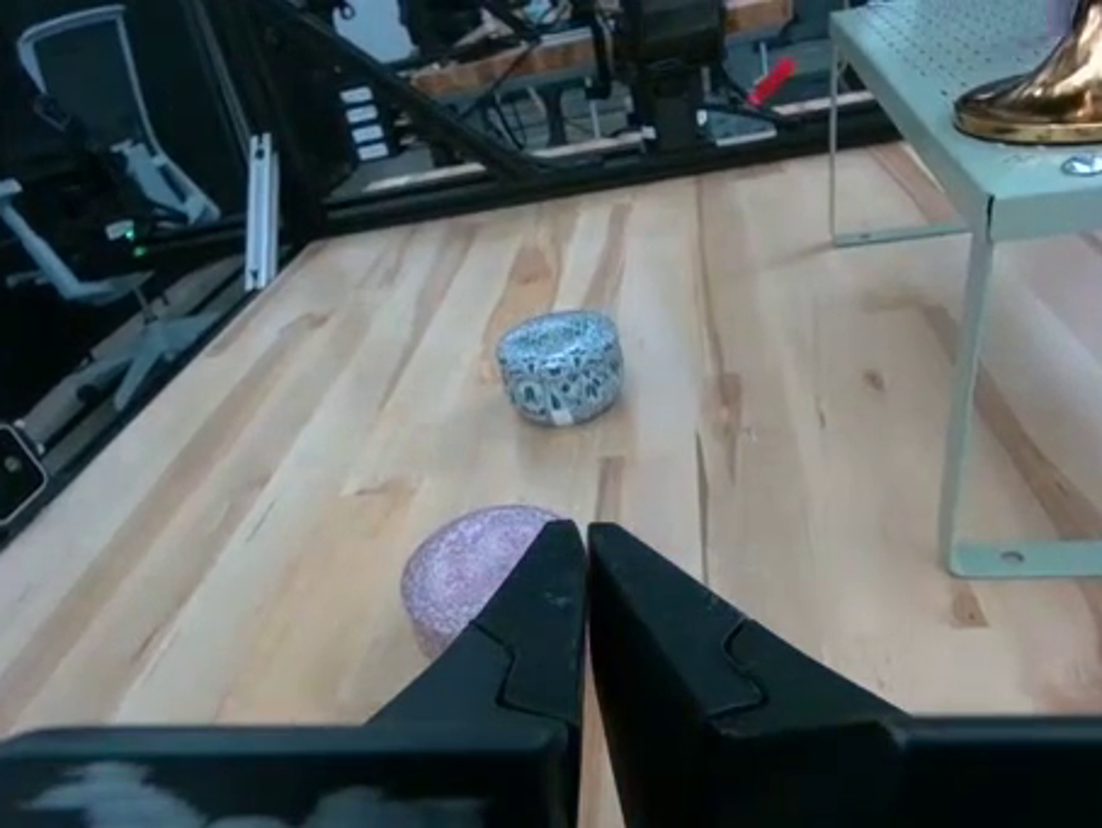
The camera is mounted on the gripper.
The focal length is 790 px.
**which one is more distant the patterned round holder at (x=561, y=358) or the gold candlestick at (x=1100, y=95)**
The more distant is the patterned round holder.

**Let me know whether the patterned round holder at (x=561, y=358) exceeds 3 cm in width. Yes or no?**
Yes.

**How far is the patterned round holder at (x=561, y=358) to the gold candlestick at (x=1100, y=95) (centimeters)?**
Roughly 22.1 cm in a straight line.

